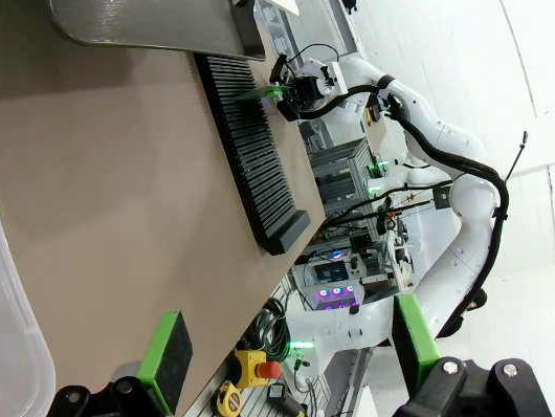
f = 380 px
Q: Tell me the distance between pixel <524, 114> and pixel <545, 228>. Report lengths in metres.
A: Close to 1.34 metres.
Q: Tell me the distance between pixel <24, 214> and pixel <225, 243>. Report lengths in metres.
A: Close to 0.34 metres.
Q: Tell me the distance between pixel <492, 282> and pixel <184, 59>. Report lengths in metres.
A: Close to 4.47 metres.
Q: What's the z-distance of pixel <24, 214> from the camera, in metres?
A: It's roughly 0.30 metres from the lens.
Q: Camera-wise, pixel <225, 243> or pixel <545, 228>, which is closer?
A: pixel <225, 243>
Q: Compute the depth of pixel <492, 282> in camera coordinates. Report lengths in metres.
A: That's 3.97 metres.
